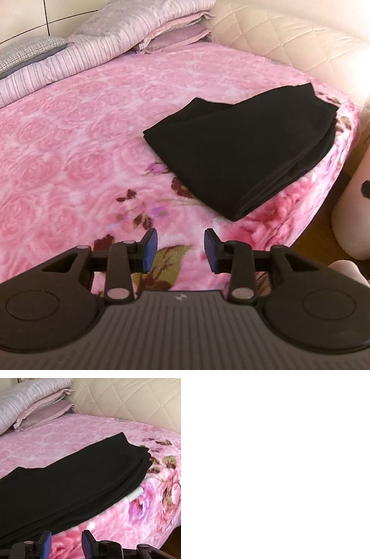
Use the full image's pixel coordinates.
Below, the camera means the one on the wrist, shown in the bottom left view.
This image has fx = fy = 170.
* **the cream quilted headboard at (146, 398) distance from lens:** 0.759 meters
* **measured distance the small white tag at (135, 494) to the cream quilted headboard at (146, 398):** 0.575 meters
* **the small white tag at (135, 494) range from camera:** 0.373 meters
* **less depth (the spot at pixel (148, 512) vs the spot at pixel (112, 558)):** the spot at pixel (112, 558)
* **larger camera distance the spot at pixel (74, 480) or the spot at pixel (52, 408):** the spot at pixel (52, 408)
